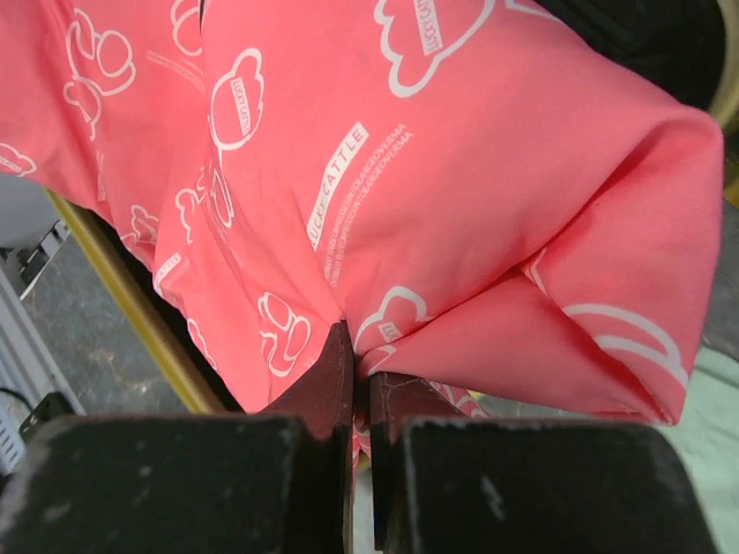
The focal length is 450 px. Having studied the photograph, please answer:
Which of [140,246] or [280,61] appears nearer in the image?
[280,61]

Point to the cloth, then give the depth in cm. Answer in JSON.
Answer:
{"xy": [439, 196], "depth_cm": 9.9}

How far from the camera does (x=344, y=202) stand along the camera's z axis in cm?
11.3

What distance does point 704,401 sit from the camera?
0.307m

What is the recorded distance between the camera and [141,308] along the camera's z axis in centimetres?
33.2

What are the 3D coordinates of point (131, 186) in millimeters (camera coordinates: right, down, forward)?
(-141, -55, 265)

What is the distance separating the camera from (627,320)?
0.092 metres

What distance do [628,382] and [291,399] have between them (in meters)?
0.072

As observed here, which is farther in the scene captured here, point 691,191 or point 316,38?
point 316,38

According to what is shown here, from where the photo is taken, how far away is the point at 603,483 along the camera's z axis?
0.101ft

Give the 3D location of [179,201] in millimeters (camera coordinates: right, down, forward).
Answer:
(-106, -43, 250)

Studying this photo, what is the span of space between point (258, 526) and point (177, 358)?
0.318 metres

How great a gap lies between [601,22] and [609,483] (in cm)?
34.7

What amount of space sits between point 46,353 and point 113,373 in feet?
0.342

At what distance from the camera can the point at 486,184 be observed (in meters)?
0.096

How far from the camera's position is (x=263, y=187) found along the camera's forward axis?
0.140m

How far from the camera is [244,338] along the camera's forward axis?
0.726ft

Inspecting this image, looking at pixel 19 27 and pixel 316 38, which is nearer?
pixel 316 38
